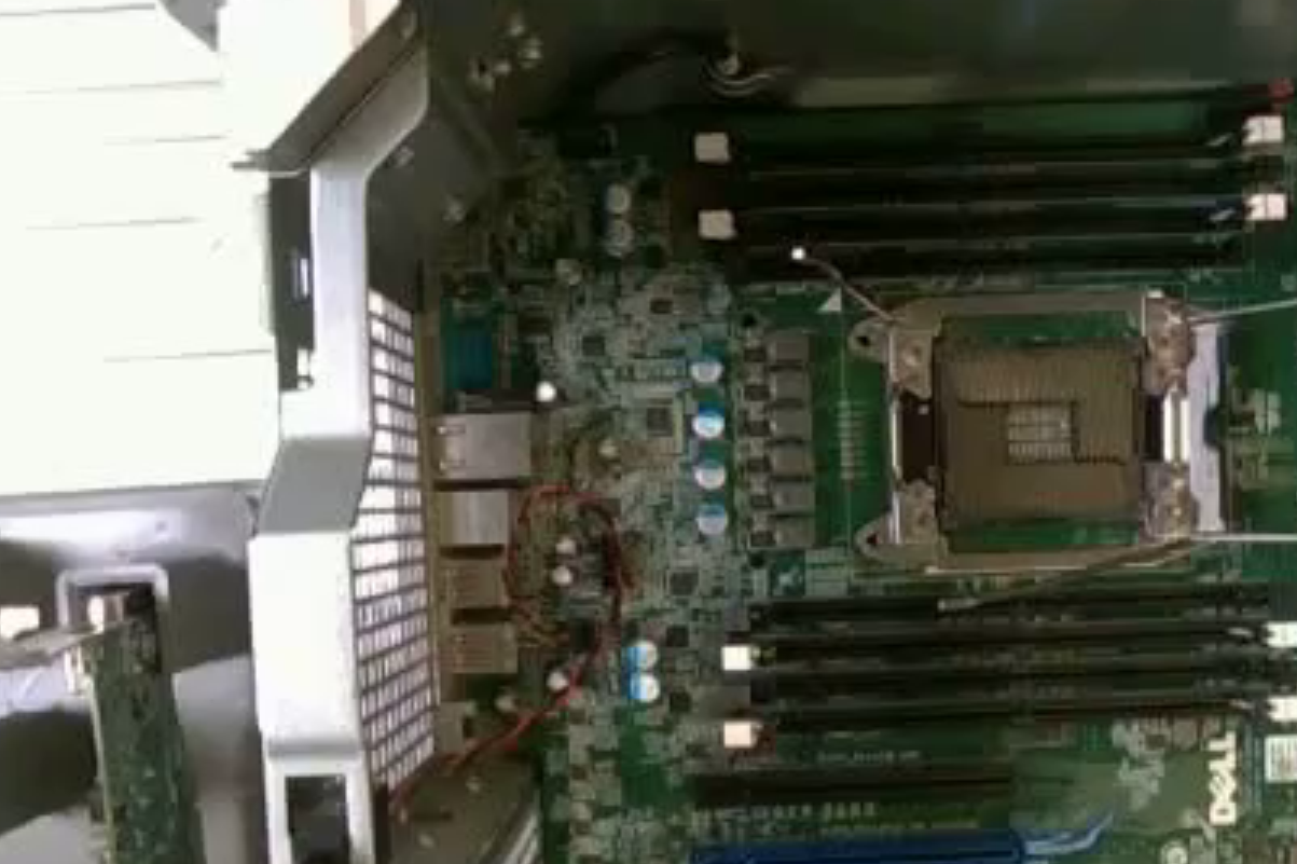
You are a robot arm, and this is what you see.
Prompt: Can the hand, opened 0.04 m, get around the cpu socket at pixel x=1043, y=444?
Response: no

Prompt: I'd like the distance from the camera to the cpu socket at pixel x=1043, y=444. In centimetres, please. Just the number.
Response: 35.5

